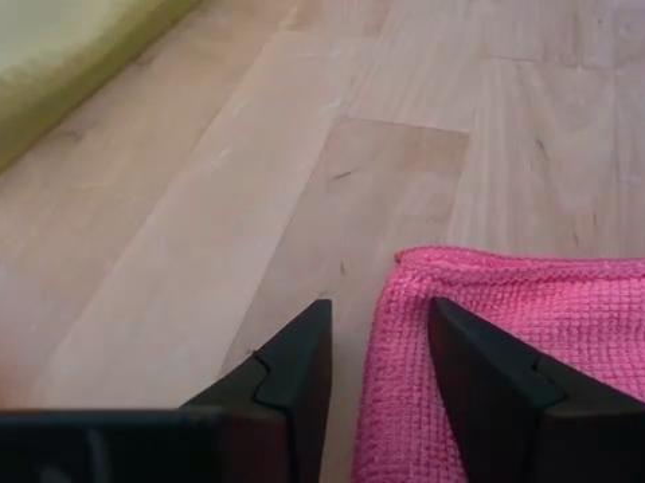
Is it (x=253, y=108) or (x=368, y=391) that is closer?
(x=368, y=391)

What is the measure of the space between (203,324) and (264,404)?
5.8 cm

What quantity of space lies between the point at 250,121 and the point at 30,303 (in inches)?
3.36

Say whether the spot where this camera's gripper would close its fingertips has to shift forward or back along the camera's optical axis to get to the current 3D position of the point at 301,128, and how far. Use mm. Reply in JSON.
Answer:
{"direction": "forward", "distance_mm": 37}

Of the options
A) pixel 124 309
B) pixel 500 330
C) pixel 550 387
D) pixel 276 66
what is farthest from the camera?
pixel 276 66

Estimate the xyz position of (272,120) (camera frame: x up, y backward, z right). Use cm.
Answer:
(4.1, -15.0, -1.7)

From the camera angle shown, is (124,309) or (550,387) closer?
(550,387)

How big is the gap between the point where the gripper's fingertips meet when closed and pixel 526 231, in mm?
46

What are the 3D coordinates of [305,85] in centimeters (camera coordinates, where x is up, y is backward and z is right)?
(5.6, -15.7, -0.6)

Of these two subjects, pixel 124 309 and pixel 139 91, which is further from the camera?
pixel 139 91

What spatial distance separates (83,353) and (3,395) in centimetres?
2.0

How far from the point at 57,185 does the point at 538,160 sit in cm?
15.2

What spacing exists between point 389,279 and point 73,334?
0.083 metres

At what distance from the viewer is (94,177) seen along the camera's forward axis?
145mm

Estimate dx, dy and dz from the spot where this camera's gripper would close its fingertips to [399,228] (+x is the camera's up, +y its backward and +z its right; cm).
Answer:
(2.3, -1.1, 0.6)

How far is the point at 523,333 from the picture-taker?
98mm

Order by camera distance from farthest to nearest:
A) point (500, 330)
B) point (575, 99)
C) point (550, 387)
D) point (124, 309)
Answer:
point (575, 99)
point (124, 309)
point (500, 330)
point (550, 387)

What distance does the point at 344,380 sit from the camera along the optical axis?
0.324ft

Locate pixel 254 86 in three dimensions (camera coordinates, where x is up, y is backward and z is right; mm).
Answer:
(57, -160, -25)

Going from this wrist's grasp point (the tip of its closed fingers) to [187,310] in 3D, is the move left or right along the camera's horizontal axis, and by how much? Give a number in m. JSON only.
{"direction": "left", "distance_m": 0.050}

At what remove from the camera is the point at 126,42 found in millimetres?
179

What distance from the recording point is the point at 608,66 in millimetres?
144

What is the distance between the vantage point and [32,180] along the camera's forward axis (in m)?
0.148

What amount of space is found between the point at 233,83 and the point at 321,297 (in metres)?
0.094

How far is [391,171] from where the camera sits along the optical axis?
131 mm

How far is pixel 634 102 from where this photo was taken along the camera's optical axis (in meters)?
0.134

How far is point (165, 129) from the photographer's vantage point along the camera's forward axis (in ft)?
0.503
